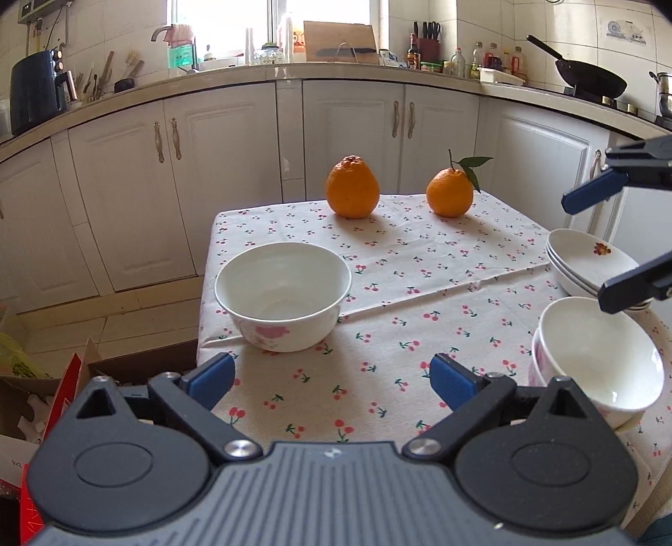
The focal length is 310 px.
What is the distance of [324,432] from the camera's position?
0.194 m

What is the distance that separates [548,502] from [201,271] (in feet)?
4.132

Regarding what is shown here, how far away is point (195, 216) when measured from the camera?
1033 millimetres

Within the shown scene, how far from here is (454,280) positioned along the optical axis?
342 mm

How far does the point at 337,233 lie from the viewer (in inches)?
17.21

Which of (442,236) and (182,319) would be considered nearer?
(442,236)

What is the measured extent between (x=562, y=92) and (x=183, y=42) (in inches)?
68.65

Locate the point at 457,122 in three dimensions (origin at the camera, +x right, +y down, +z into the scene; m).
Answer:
(0.520, -0.666, 1.111)

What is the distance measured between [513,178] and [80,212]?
5.453 ft

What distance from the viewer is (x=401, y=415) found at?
0.668ft

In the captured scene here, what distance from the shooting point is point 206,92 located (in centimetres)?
80.9

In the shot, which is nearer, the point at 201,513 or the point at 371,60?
the point at 201,513

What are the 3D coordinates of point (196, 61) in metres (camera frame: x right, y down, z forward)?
(-0.577, -0.941, 0.991)

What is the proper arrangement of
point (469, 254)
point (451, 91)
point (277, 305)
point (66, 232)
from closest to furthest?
point (277, 305)
point (469, 254)
point (66, 232)
point (451, 91)

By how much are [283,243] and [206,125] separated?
838mm

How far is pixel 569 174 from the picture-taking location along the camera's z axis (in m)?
0.771

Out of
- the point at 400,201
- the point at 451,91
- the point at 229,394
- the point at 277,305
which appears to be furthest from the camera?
the point at 451,91

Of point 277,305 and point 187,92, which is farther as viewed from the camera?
point 187,92

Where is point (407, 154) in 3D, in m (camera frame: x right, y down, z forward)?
(0.295, -0.506, 1.141)

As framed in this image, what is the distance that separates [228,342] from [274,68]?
0.906 m

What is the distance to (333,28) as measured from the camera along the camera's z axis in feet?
3.758

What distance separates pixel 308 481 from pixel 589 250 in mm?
520

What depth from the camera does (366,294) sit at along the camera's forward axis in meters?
0.321
